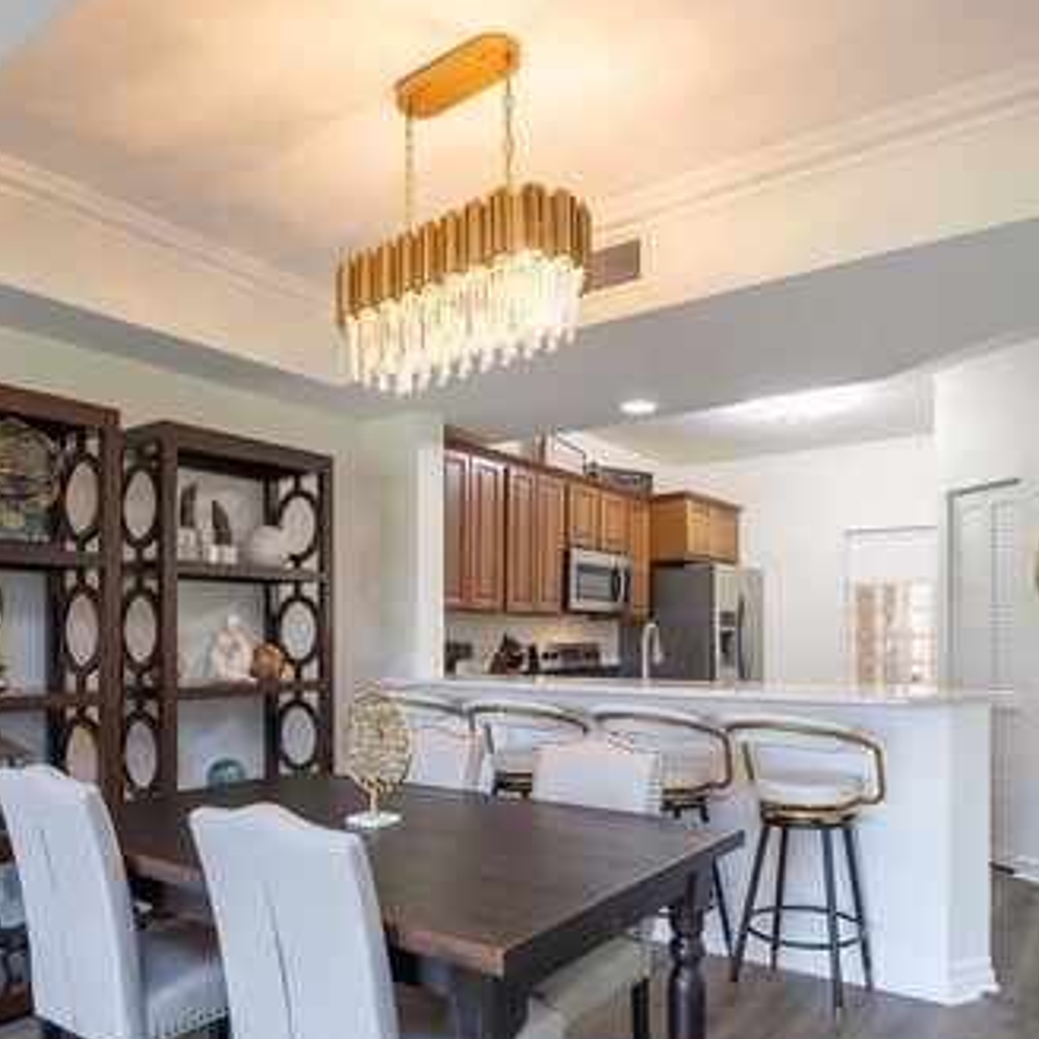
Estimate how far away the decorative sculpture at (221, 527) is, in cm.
356.6
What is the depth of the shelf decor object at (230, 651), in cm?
351.0
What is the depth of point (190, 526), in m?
3.461
